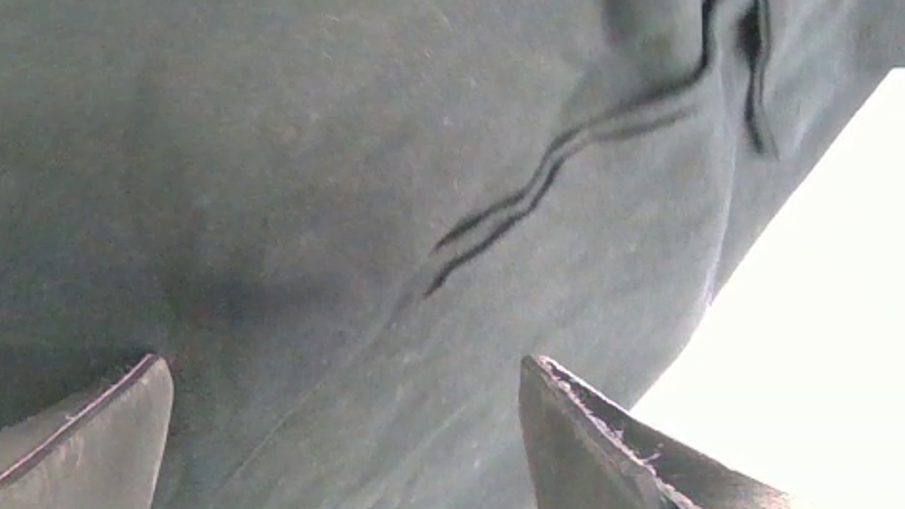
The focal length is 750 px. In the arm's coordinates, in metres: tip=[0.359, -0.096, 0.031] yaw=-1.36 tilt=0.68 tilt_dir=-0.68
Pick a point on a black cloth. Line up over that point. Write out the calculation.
Black cloth: at (345, 96)
Going straight down, the gripper lands at: (298, 327)
Error right in the picture ≈ 0.015 m
Error up in the picture ≈ 0.048 m
Picture right, in the arm's axes = (cos(yaw), sin(yaw)) = (cos(-1.36), sin(-1.36)) = (0.209, -0.978)
Picture up, in the arm's axes = (-sin(yaw), cos(yaw)) = (0.978, 0.209)
Move = error right · picture right + error up · picture up = 0.015 · (0.209, -0.978) + 0.048 · (0.978, 0.209) = (0.050, -0.005) m
Target = tip + move = (0.359, -0.096) + (0.050, -0.005) = (0.409, -0.101) m
Length of the move = √(0.050² + (-0.005)²) = 0.050 m
Lined up to begin with (within 0.02 m)? 0.050 ≥ 0.02, so no
